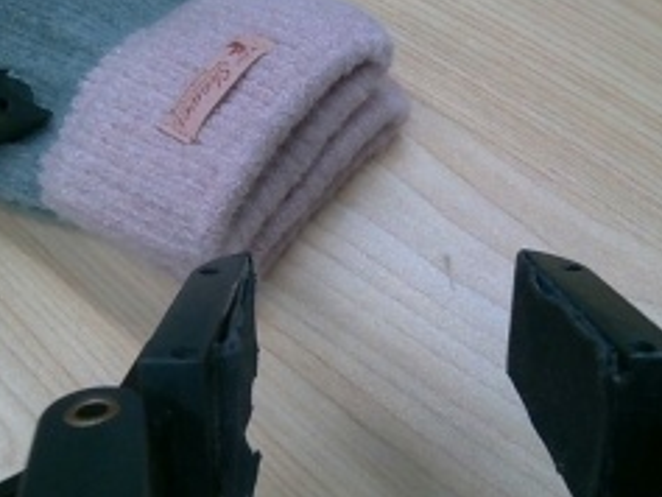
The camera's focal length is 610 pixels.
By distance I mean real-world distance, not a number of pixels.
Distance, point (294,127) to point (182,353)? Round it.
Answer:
8 centimetres
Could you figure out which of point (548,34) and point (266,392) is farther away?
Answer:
point (548,34)
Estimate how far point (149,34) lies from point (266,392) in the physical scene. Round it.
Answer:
9 centimetres
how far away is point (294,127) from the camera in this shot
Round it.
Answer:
14 centimetres
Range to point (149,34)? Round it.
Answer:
15 centimetres
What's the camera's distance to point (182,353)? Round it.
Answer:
7 centimetres
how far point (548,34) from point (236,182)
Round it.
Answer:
13 centimetres
